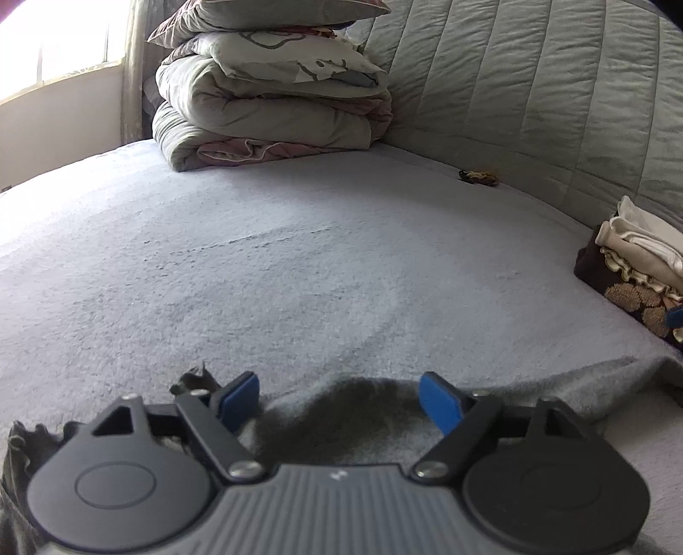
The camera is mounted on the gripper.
1. What's the distance to the surface at (97, 264) from the camera position (m)?
0.261 meters
2. Is the surface at (413, 441) or is the surface at (133, 383) the farther one from the camera?
The surface at (133, 383)
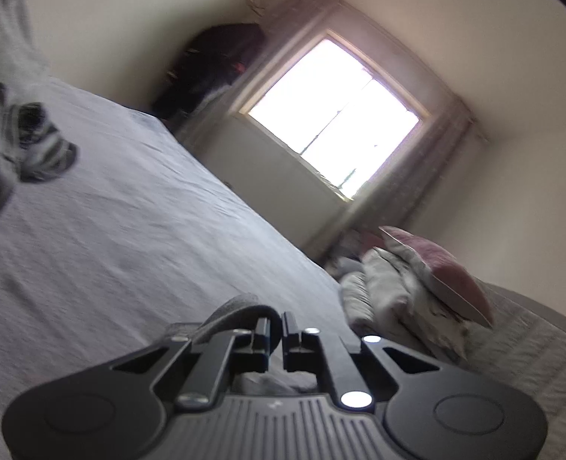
3. What's the distance to the surface at (504, 185) from the camera position (m)?
1.755 meters
4. Is the surface at (89, 332) or is the surface at (288, 231) the farther one from the camera?
The surface at (288, 231)
